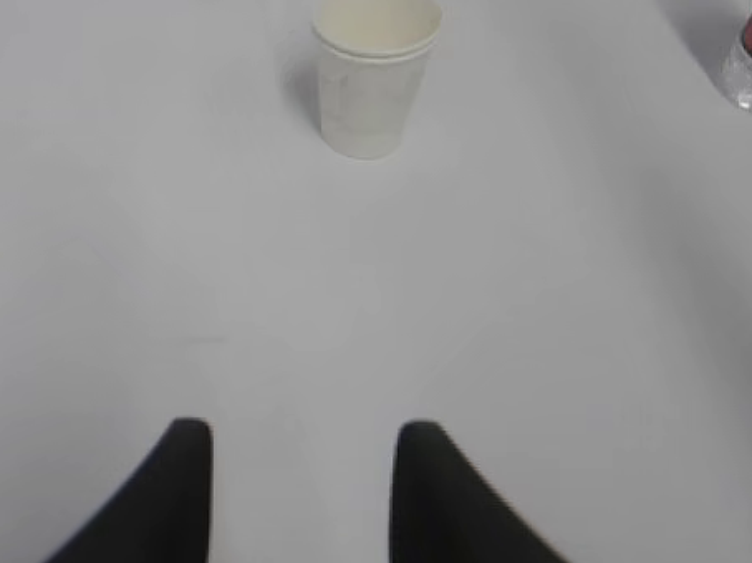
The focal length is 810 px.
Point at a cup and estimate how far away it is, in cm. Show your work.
Position in the image: (378, 24)
Edge pixels: (318, 49), (420, 83)
Size in the image = √((420 − 318)² + (83 − 49)²) = 108 px
True size ≈ 6.0 cm
Depth = focal length × true size / size in the image = 810 × 6.0 / 108 = 45.0 cm
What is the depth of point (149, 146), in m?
0.484
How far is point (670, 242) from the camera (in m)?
0.447
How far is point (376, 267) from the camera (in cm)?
43.0
